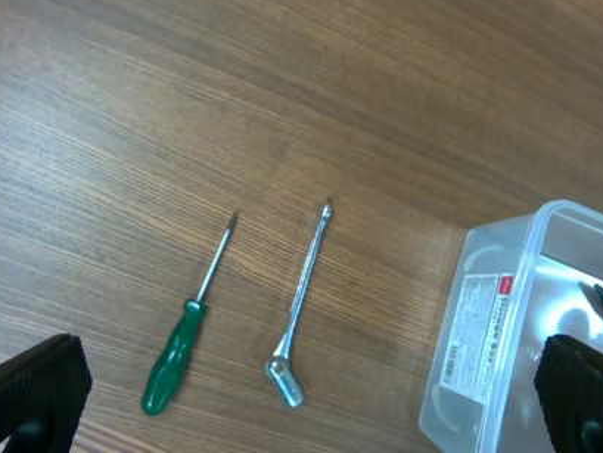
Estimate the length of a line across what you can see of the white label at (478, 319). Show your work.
Real size ≈ 7.9 cm
Opposite edges: (462, 394), (488, 274)
Size in pixels = √((488 - 462)² + (394 - 274)²) = 123 px
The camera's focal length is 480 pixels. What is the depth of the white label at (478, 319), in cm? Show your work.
Depth = focal length · real size / size in pixels = 480 · 7.9 / 123 = 30.8 cm
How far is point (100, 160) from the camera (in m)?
0.324
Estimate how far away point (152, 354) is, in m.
0.314
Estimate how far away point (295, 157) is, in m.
0.361
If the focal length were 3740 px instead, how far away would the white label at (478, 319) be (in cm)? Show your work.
Depth = focal length · real size / size in pixels = 3740 · 7.9 / 123 = 240.2 cm
